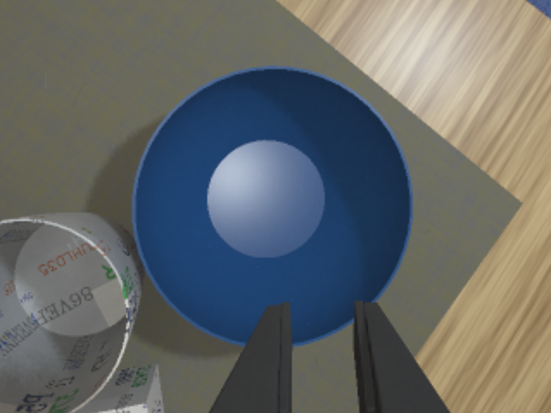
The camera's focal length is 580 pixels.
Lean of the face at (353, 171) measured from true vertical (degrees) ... 39
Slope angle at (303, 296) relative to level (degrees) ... 56
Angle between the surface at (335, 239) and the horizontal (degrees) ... 46
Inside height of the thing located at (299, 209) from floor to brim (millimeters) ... 69
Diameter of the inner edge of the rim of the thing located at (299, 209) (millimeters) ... 153
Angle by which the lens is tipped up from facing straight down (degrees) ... 7
